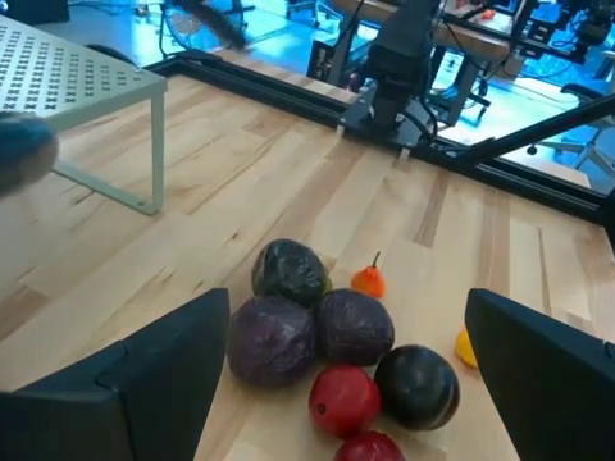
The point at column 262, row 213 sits 47 cm from the camera.
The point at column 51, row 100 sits 29 cm from the camera.
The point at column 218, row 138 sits 58 cm from the camera.
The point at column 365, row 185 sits 56 cm from the camera.
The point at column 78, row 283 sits 34 cm from the camera.
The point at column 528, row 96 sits 360 cm from the camera.
